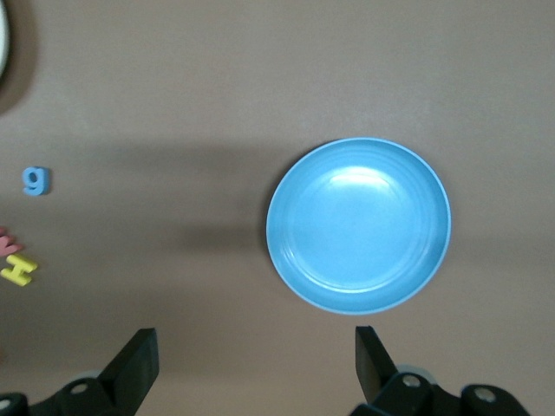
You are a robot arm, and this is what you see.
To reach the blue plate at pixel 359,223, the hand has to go right.
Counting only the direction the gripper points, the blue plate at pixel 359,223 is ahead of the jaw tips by 8.7 inches.
